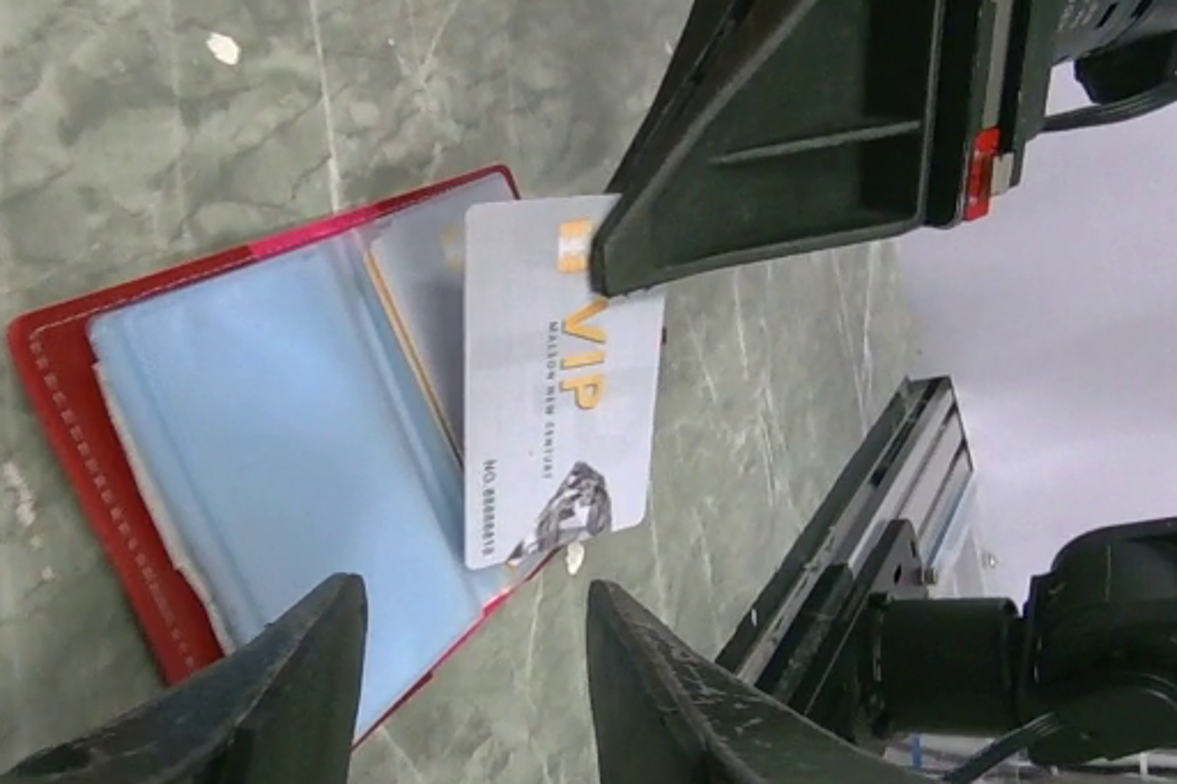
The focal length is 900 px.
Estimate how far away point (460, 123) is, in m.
0.248
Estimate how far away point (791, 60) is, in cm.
19.2
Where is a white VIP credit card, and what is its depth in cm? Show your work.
Position in the image: (559, 359)
Endpoints: (563, 198), (563, 543)
Size in the image = 543 - 198 = 345 px
Actual size ≈ 8.3 cm
Depth = focal length × actual size / size in the image = 900 × 8.3 / 345 = 21.7 cm
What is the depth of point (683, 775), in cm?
7.4
